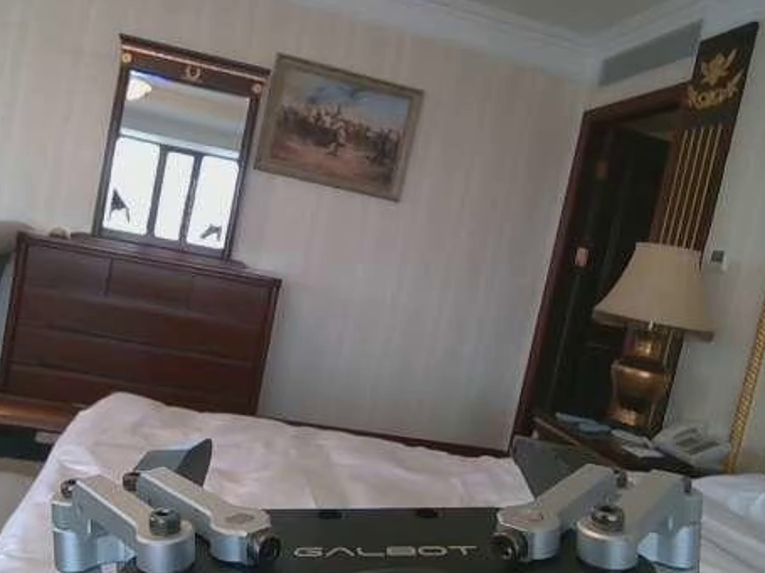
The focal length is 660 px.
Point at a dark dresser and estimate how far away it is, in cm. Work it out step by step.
Pixel: (163, 325)
Endpoints: (10, 309), (268, 348)
Size in the image = sqrt((268 - 10)^2 + (348 - 309)^2) = 261 px
Physical size ≈ 114.6 cm
Distance = focal length * physical size / size in the image = 660 * 114.6 / 261 = 289.8 cm
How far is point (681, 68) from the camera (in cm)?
303.7
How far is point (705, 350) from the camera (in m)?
2.571
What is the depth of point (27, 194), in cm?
328.3
